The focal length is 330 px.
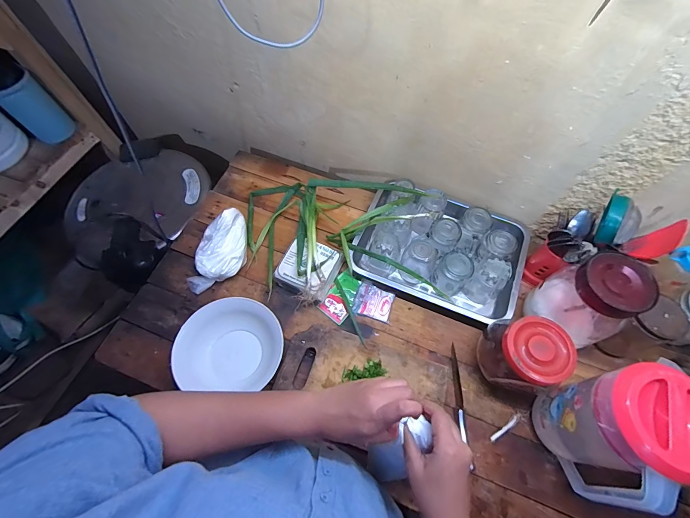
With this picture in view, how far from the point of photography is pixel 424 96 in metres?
0.60

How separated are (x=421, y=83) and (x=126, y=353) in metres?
0.75

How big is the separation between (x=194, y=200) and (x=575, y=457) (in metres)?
0.96

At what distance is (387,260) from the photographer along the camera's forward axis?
65.7cm

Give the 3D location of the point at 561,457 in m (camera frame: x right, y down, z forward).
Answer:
(0.358, 0.329, 0.547)

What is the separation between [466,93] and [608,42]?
18.8 centimetres

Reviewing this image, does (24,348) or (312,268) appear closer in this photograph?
(312,268)

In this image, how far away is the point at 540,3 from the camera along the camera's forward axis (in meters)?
0.42

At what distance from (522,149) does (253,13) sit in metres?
0.54

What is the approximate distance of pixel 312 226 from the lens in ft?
2.35

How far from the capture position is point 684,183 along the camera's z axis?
20.85 inches

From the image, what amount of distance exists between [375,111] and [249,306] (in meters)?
0.46

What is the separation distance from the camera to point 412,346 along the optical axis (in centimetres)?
65.5

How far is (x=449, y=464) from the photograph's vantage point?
1.179 feet

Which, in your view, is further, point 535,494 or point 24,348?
point 24,348

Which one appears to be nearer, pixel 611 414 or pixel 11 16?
pixel 611 414

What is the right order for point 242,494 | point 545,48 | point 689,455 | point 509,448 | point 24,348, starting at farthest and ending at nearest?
point 24,348, point 509,448, point 545,48, point 689,455, point 242,494

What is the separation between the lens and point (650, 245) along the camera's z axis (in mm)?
568

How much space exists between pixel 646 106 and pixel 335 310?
588 mm

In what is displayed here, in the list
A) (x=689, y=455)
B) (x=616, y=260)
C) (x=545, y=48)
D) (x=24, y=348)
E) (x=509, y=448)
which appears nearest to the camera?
(x=689, y=455)

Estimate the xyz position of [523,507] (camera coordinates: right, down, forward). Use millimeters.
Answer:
(290, 403, 537)

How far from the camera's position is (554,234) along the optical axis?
602 mm

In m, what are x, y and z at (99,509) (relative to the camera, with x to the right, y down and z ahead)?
(-0.152, 0.155, 0.206)
